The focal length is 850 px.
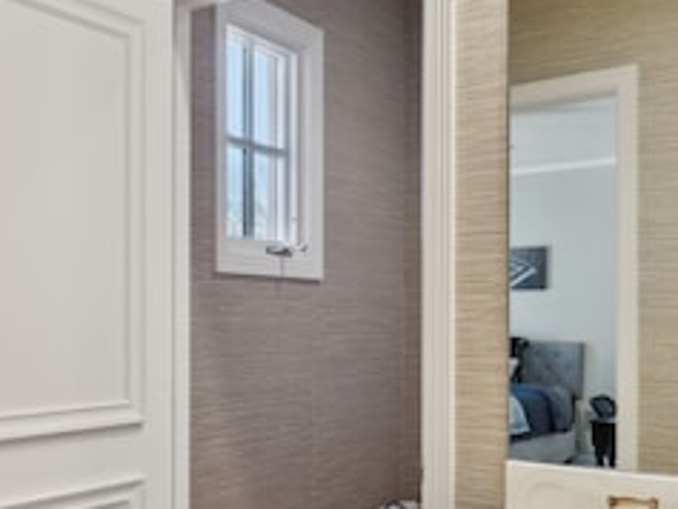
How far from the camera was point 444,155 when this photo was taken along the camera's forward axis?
65.9 inches

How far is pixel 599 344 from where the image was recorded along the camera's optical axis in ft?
5.26

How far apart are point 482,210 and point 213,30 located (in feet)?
3.94

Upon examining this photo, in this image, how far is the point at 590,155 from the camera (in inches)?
64.0

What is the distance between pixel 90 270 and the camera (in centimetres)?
180

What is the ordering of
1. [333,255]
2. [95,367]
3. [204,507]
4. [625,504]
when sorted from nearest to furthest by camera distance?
[625,504], [95,367], [204,507], [333,255]

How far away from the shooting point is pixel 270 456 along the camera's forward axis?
8.70ft

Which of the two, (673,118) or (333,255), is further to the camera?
(333,255)

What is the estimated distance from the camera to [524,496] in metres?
1.59

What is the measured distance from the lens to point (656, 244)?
5.15 feet

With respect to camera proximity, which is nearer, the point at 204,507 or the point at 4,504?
the point at 4,504

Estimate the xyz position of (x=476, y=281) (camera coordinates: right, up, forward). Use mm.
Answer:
(249, -55, 1638)

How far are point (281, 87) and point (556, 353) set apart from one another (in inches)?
61.0

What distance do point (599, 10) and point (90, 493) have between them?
4.60 feet

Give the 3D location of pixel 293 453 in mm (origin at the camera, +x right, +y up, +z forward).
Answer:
(-159, -655, 2759)

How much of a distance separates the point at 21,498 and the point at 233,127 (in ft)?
4.46

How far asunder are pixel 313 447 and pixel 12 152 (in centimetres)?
159

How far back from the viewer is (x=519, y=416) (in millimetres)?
1627

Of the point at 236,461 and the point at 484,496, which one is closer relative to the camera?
the point at 484,496

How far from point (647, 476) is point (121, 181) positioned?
1213mm

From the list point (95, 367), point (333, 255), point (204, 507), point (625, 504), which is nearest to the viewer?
point (625, 504)

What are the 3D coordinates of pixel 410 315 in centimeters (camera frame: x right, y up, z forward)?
(27, -25, 344)

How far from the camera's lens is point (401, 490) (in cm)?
337
